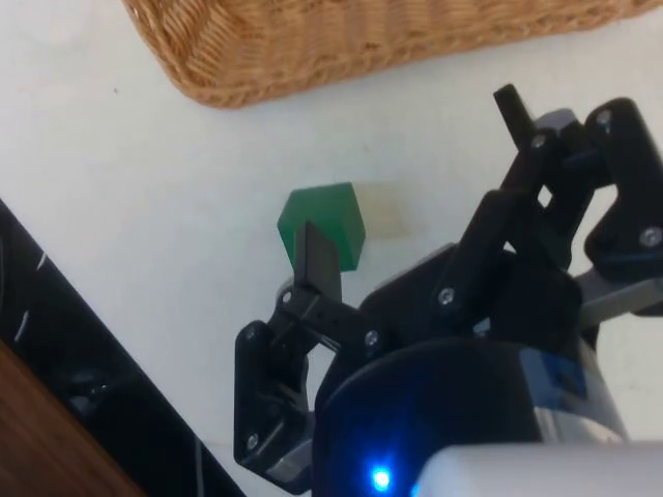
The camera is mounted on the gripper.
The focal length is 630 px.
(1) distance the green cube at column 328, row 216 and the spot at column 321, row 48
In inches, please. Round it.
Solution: 5
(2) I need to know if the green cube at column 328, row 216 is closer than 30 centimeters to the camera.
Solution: No.
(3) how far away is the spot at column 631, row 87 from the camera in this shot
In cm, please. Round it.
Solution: 40
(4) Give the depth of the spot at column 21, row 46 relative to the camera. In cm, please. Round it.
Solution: 47
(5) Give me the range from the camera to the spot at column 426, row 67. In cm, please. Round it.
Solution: 42
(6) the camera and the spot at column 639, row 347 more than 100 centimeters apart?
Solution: No.
